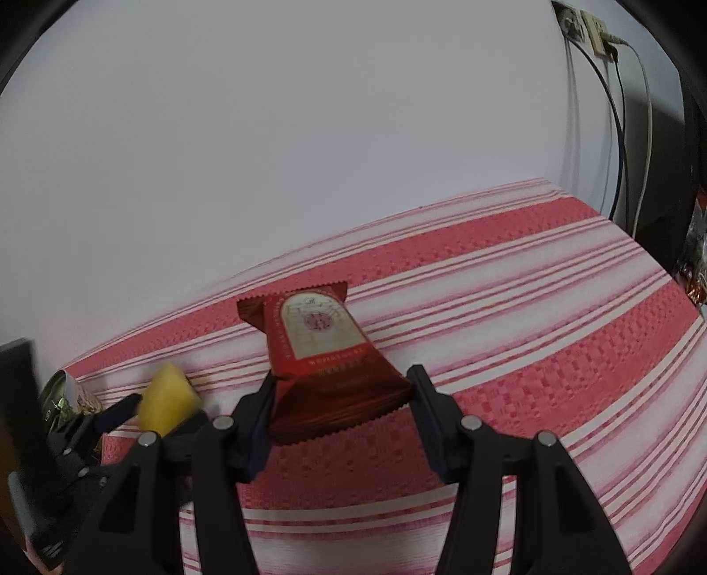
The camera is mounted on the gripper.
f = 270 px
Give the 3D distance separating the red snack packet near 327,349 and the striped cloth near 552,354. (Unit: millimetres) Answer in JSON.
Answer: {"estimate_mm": 137}
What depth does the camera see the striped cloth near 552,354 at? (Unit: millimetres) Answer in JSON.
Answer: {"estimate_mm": 129}
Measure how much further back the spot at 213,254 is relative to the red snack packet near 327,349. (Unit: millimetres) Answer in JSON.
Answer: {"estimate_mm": 194}
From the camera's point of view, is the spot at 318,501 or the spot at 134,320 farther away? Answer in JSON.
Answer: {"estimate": "spot at 134,320"}
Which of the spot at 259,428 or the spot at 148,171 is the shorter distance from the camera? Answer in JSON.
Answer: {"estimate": "spot at 259,428"}
